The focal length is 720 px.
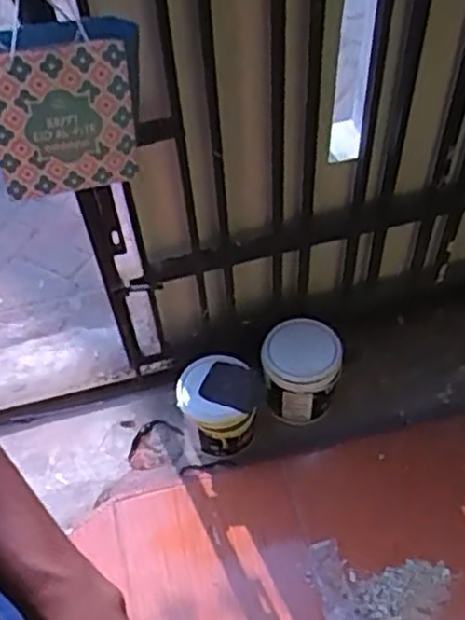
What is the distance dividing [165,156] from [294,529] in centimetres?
82.4

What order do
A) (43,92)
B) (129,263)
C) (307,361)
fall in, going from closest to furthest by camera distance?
(43,92)
(129,263)
(307,361)

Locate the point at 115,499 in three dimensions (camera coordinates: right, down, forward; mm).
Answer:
(-270, 439, 1607)

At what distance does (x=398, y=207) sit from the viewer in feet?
5.281

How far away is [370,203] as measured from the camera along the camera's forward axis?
1.589m

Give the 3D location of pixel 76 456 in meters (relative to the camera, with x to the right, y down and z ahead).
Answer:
(-0.379, 0.360, 1.713)

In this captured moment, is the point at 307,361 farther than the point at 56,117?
Yes

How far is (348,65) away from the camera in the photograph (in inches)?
105.25

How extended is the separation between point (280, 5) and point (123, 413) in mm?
995

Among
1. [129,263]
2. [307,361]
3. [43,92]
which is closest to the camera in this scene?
[43,92]

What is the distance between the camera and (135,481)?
167.2cm

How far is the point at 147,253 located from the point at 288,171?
32.2cm

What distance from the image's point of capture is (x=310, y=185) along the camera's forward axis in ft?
4.981

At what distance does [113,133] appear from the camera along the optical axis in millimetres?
1037

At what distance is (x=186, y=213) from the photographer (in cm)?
142.8

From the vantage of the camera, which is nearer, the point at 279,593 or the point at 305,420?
the point at 279,593

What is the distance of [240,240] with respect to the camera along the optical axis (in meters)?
1.555

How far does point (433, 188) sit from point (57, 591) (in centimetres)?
131.5

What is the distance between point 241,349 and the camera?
1.792 meters

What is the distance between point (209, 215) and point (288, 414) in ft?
1.745

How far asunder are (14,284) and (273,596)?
1129mm

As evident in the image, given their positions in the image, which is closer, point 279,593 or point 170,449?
point 279,593

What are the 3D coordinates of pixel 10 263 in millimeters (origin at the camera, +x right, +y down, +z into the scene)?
(-637, -124, 2089)
